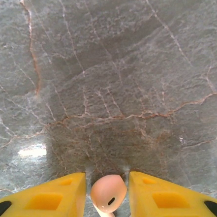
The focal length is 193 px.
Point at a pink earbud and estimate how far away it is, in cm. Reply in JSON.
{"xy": [109, 194], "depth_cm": 8.6}
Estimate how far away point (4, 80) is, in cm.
7.5
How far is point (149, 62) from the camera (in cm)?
7.3
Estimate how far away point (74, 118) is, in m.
0.08
